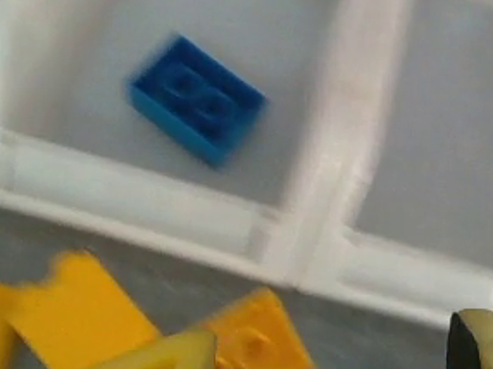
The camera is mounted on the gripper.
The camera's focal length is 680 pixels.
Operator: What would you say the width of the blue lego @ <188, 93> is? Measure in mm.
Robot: 35
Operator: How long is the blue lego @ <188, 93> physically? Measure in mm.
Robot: 49
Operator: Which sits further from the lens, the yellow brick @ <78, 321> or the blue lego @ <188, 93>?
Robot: blue lego
